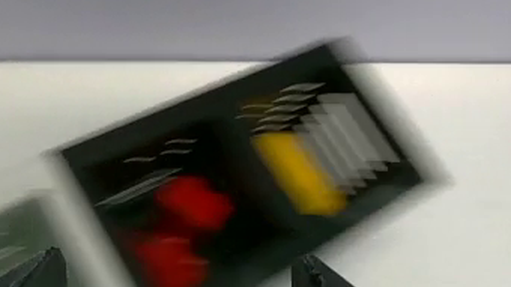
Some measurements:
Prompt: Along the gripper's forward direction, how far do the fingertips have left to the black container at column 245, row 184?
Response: 12.2 cm

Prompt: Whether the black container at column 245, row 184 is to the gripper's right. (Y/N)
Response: Y

